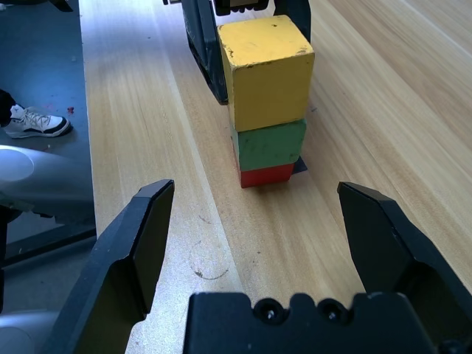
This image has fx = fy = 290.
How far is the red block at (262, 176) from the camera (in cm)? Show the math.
True size ≈ 3.9 cm
Edges: (240, 180), (291, 172)
Size in pixels = √((291 − 240)² + (180 − 172)²) = 52 px
Distance from the camera = focal length × true size ÷ size in pixels = 290 × 3.9 ÷ 52 = 21.8 cm
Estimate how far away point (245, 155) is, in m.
0.179
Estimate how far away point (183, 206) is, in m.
0.225
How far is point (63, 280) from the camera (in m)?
0.929
